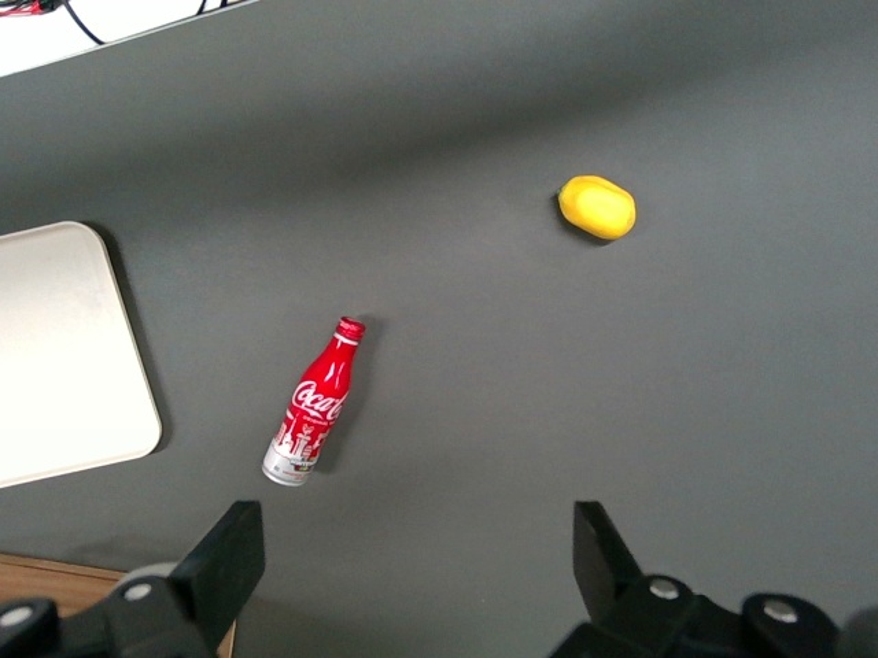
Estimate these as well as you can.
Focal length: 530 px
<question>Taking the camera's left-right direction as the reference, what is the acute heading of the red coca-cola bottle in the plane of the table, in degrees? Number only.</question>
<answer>64</answer>
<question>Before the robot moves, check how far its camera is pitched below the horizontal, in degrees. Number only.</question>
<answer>82</answer>
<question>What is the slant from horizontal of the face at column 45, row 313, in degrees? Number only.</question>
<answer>0</answer>
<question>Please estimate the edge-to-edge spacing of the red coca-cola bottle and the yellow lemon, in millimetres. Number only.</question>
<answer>233</answer>
